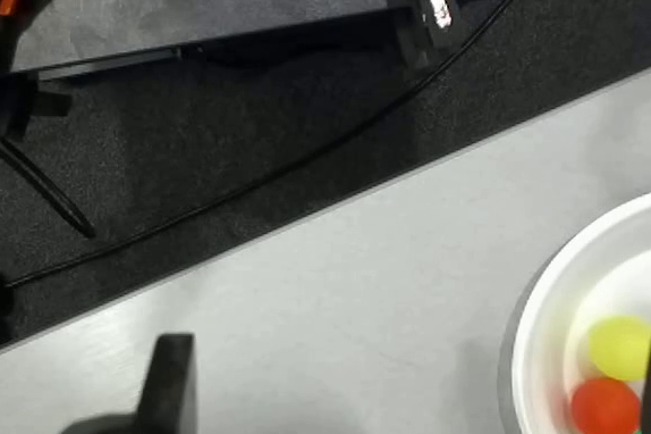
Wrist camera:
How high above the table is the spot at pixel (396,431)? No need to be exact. 0 cm.
